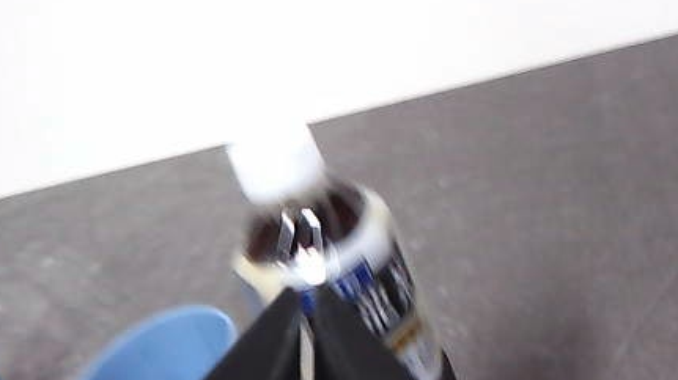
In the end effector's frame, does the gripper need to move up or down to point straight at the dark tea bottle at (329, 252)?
down
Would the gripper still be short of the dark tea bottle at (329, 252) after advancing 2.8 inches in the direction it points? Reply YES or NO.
YES
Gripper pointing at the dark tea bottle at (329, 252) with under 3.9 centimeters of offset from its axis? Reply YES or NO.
NO
